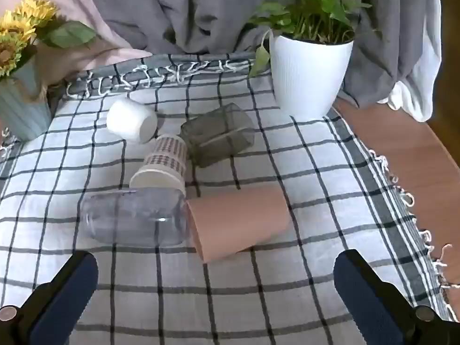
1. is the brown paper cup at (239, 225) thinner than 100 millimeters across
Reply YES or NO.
YES
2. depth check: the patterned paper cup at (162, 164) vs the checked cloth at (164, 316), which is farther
the patterned paper cup
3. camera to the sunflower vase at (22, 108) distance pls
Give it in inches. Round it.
18 inches
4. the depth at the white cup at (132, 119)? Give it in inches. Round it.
17 inches
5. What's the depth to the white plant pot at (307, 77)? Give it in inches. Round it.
16 inches
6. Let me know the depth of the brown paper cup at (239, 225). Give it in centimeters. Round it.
30 centimeters
